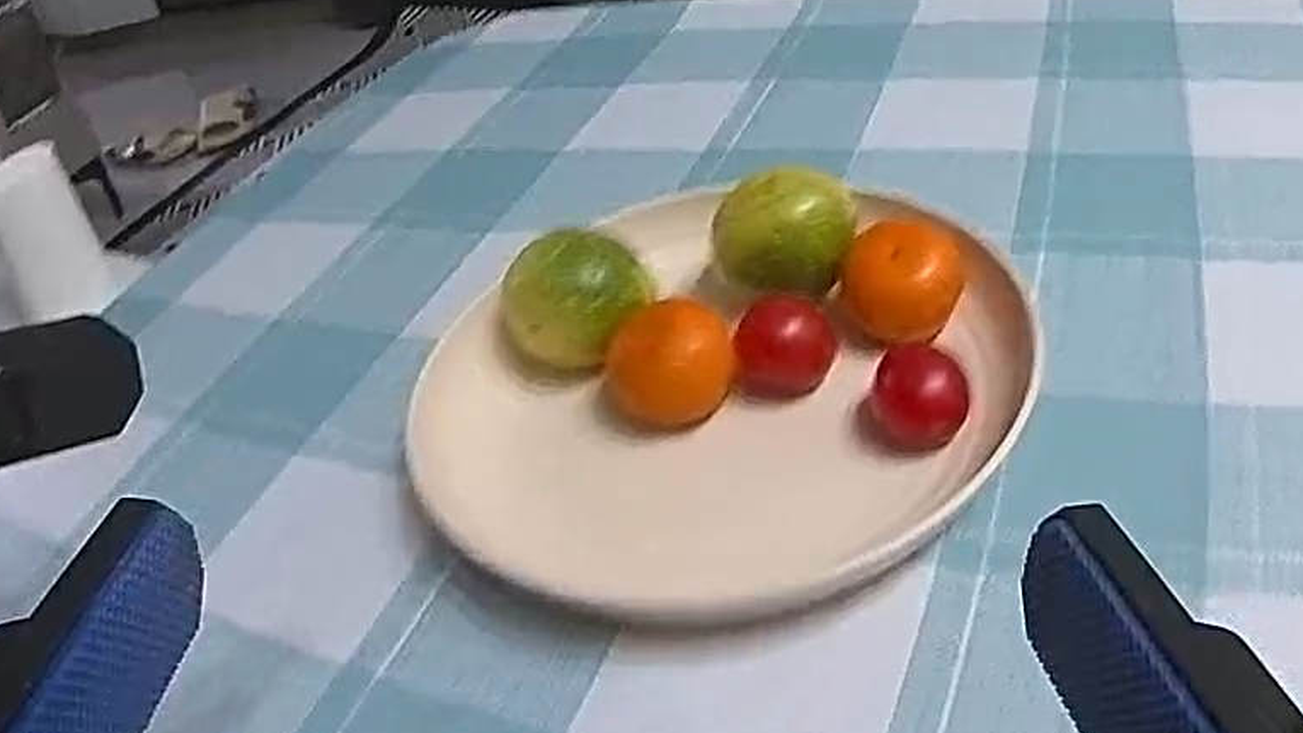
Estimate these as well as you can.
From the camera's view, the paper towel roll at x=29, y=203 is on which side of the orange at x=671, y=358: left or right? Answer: left
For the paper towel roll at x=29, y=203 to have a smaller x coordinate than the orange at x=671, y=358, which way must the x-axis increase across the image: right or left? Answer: right
